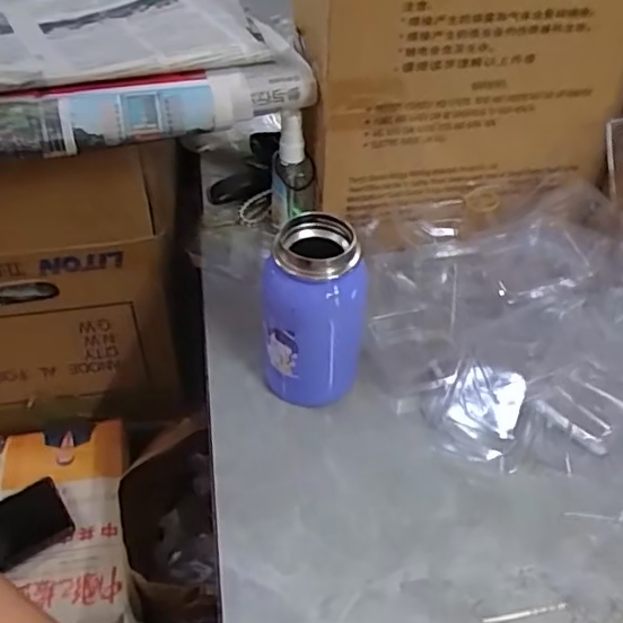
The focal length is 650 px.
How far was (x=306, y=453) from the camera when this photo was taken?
19.15 inches

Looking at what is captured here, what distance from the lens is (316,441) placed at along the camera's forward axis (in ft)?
1.621

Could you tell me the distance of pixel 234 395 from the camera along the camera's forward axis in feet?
1.704

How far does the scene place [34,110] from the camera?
1.577 feet

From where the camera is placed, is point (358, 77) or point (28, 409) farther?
point (28, 409)

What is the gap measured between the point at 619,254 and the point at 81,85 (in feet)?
1.542

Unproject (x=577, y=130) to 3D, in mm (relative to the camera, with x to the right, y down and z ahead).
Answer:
(242, -165, 590)

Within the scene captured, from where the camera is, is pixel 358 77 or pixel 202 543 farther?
pixel 202 543

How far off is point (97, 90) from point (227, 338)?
0.223 metres

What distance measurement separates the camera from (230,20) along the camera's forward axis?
22.75 inches

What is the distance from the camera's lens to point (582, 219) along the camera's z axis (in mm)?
594

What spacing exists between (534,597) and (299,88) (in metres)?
0.412

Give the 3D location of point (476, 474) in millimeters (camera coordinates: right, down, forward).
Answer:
(120, 118, 470)

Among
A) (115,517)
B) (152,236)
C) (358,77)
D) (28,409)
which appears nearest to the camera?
(358,77)

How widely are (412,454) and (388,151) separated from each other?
26.0 cm

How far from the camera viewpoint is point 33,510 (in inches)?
28.84

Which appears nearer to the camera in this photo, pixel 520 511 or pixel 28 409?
pixel 520 511

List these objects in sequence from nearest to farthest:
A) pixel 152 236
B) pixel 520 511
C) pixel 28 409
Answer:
pixel 520 511 < pixel 152 236 < pixel 28 409

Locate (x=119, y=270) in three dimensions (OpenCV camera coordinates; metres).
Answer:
(-0.205, -0.044, 0.689)

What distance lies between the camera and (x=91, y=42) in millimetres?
562

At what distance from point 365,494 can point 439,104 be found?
1.062ft

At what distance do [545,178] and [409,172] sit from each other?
0.132m

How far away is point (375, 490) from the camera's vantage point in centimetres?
46.4
